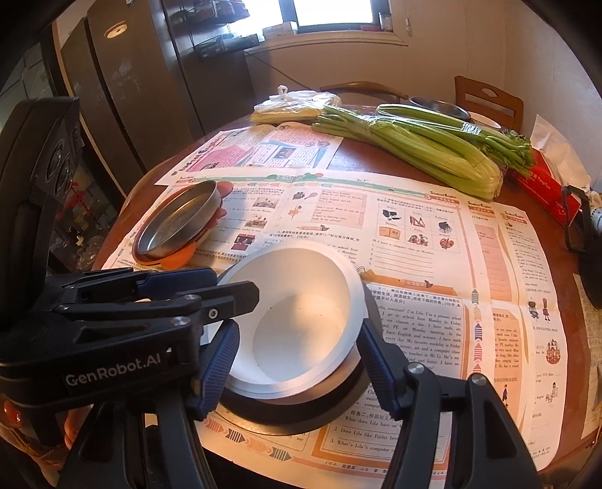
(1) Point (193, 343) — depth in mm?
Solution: 66
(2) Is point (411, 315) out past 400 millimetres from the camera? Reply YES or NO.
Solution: NO
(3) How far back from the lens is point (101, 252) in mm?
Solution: 330
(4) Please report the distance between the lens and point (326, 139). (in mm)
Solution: 429
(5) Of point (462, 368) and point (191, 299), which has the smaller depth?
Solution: point (191, 299)
